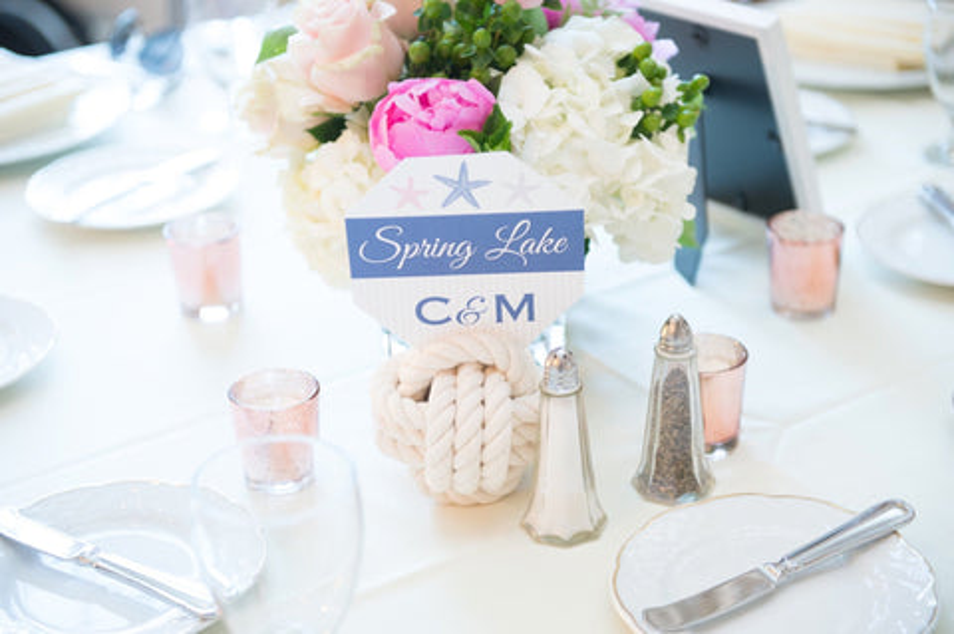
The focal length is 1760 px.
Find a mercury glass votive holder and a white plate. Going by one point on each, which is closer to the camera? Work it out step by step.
Mercury glass votive holder: pixel (720, 390), depth ~ 95.9 cm
White plate: pixel (132, 203), depth ~ 131.1 cm
Comparison: 95.9 < 131.1
Closer to the camera: mercury glass votive holder
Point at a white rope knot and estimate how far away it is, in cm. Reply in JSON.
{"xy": [460, 416], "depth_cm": 89.6}
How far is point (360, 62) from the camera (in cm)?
94.8
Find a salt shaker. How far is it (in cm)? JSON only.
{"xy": [563, 462], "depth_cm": 89.5}
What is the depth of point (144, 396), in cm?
105.8
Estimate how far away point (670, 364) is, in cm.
91.3
